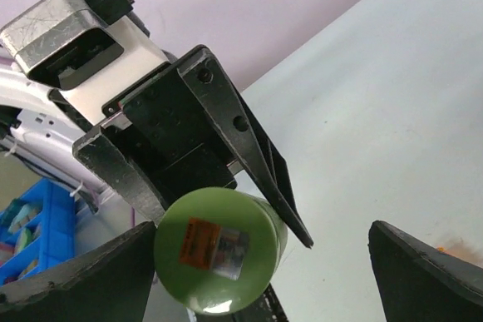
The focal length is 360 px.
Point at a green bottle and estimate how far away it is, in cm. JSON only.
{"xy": [222, 230], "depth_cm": 13.6}
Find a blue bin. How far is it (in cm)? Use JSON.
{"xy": [51, 248], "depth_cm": 74.7}
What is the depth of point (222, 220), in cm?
13.6
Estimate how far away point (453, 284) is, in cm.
8.3
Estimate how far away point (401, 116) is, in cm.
57.0
